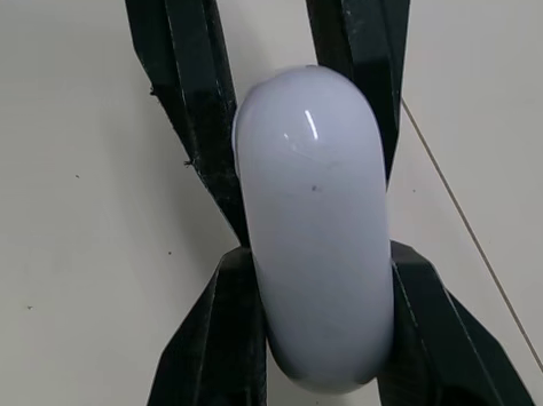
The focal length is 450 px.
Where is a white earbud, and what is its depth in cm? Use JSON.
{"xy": [306, 134], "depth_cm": 6.1}
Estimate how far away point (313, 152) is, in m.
0.061
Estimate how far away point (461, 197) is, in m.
0.253
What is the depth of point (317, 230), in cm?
6.3
